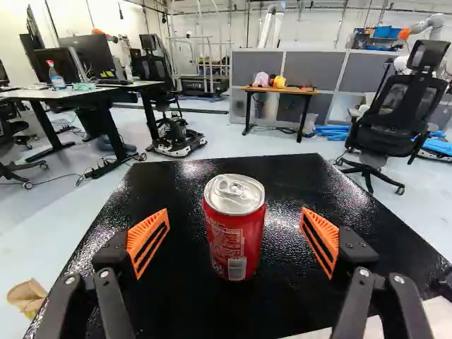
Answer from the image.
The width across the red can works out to 4.9 cm.
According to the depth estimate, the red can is 13.9 cm from the camera.
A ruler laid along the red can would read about 11.0 cm.
